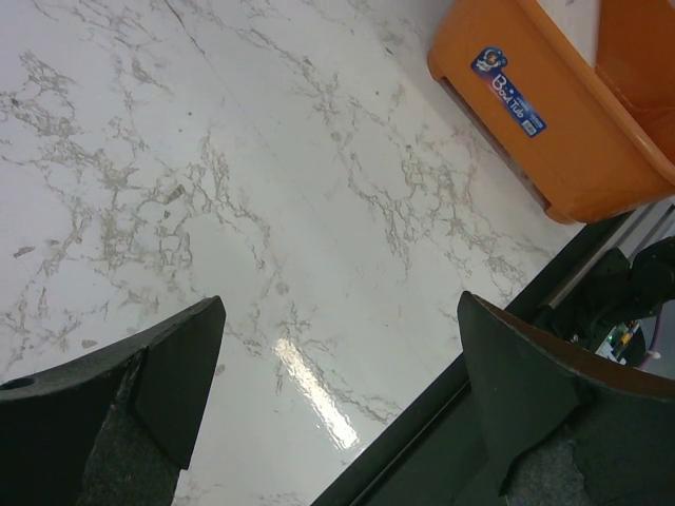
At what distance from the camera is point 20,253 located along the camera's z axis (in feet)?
1.074

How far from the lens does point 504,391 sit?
10.9 centimetres

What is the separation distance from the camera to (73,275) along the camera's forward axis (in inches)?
13.24

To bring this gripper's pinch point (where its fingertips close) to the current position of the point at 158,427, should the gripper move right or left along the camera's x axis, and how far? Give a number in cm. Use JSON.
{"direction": "left", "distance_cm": 4.3}

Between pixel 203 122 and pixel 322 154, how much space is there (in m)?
0.129

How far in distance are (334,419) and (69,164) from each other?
1.082 ft

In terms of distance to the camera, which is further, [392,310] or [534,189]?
[534,189]

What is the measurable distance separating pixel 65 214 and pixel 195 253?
0.362ft

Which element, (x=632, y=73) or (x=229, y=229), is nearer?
(x=229, y=229)

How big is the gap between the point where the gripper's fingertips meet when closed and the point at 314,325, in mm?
257

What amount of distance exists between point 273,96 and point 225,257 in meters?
0.200

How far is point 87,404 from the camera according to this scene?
0.233 ft

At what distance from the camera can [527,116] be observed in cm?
49.7

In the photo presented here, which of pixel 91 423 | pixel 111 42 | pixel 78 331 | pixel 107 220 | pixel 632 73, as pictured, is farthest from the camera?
pixel 632 73

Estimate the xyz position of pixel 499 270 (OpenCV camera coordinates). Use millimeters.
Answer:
(193, 20, 511)

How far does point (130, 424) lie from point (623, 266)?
2.185 ft

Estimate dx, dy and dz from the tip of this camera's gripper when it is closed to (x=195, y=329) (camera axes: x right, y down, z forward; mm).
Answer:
(-42, 3, -28)

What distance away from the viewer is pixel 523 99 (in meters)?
0.488

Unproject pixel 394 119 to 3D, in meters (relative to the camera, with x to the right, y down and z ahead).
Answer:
(0.065, -0.171, 0.523)

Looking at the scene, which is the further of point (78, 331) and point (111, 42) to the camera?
point (111, 42)

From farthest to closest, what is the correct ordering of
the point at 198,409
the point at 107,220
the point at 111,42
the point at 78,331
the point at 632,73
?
the point at 632,73 → the point at 111,42 → the point at 107,220 → the point at 78,331 → the point at 198,409

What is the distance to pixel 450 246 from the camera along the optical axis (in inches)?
19.41

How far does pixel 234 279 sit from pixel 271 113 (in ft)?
0.639

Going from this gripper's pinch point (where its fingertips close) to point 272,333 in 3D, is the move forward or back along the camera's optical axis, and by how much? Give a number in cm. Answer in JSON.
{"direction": "forward", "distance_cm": 23.4}

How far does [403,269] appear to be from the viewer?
0.458 meters

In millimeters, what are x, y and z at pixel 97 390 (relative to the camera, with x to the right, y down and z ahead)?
(-45, 25, 74)

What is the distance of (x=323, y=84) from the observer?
49.6 cm
